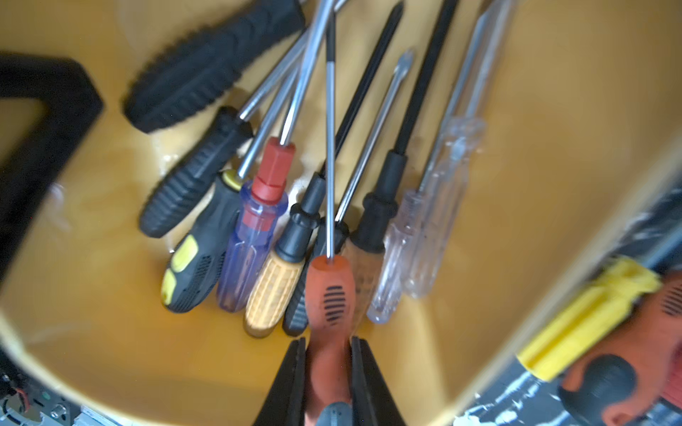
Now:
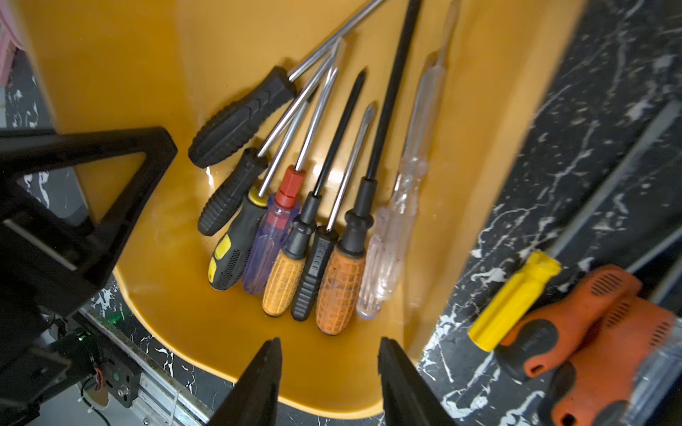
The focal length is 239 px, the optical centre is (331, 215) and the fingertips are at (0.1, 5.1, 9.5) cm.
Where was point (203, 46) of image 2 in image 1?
out of view
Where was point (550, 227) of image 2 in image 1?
[640, 226]
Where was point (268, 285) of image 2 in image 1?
[255, 300]
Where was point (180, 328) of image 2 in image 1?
[120, 382]
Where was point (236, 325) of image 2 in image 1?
[207, 353]
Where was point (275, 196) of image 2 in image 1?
[251, 186]
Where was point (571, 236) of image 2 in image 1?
[675, 241]
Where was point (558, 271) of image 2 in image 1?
[655, 287]
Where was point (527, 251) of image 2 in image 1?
[602, 256]
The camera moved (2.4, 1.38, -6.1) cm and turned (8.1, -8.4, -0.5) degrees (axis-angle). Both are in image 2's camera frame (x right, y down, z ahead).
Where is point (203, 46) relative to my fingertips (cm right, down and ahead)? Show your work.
Match in image 1: out of view, so can't triangulate
Depth ≈ 15.4 cm
Right of the camera ≈ -8.3 cm
Down from the camera ≈ -10.2 cm
From the fingertips = (right, down, depth) − fingertips = (-8.3, -10.2, 15.4) − (0.1, 5.1, 9.5) = (-8.4, -15.3, 5.9) cm
Between the fingers? no
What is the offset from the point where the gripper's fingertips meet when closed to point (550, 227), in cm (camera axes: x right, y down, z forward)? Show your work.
Match in image 1: (640, 226)
Lens distortion: small
With the camera's turn undone = (640, 226) rotated by (-8.1, 8.4, 0.5) degrees = (765, 271)
Shift in x = 765 − 550 = 215 px
Pixels from centre = 765 − 331 = 434 px
Depth = (focal length × move right − pixels from centre × move ahead) ÷ shift = (239 × 2.4 − 434 × (-6.1)) ÷ 215 = (573.6 − (-2647.4)) ÷ 215 = 3221 ÷ 215 = 15.0 cm
Right of the camera = (x − centre x) × depth ÷ focal length = (550 − 331) × 15.0 ÷ 239 = 13.7 cm
Down from the camera = (y − centre y) × depth ÷ focal length = (227 − 215) × 15.0 ÷ 239 = 0.8 cm
From the fingertips = (right, down, depth) − fingertips = (13.7, 0.8, 15.0) − (0.1, 5.1, 9.5) = (13.6, -4.3, 5.5) cm
Between the fingers? no
